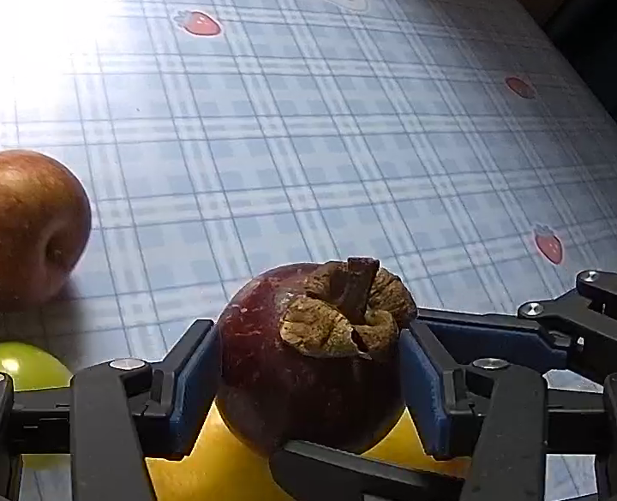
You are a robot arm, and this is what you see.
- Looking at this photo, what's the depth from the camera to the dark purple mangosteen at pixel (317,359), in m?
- Approximately 0.140 metres
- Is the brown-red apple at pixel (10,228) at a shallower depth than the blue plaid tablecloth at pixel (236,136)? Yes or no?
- Yes
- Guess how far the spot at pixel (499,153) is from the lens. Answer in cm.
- Approximately 41.5 centimetres
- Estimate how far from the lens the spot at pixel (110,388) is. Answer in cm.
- Approximately 9.4 centimetres
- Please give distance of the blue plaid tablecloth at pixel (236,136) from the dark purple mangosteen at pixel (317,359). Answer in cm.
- Approximately 21.3 centimetres
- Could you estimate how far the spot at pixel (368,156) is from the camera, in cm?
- Approximately 36.3 centimetres
